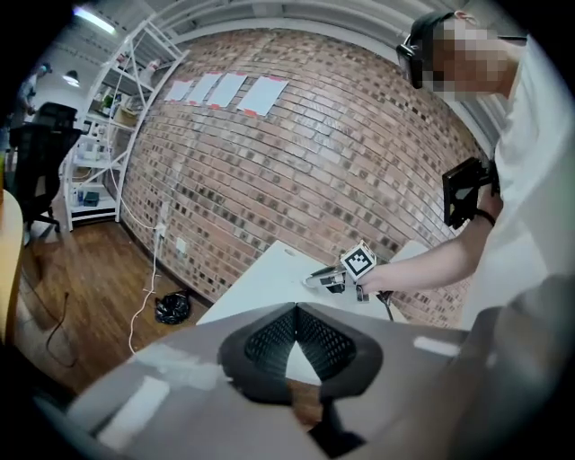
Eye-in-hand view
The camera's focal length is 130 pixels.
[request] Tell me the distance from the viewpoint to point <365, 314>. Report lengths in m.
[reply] The depth is 0.43 m.
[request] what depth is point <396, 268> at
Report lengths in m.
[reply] The depth is 0.28 m.
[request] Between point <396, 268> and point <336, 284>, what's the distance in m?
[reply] About 0.16 m.
